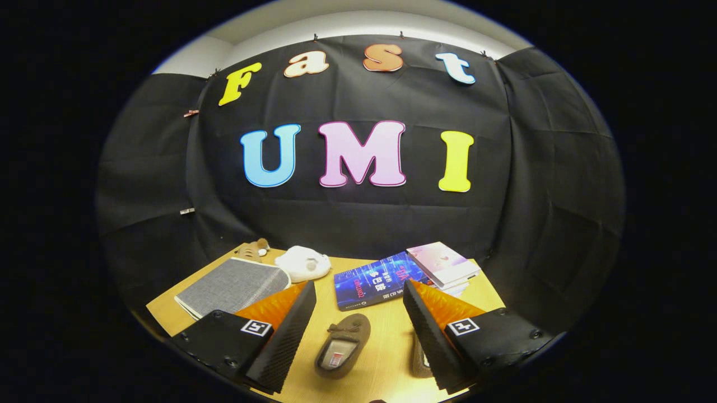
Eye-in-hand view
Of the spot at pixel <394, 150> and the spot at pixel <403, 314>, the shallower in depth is the spot at pixel <403, 314>.
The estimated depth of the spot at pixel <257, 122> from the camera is seven hundred fifteen millimetres.
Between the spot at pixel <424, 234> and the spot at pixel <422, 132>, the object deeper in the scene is the spot at pixel <424, 234>.
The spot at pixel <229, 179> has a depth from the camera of eight hundred millimetres.
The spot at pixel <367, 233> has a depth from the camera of eight hundred twenty millimetres.
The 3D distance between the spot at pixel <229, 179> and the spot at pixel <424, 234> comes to one thousand sixty millimetres.
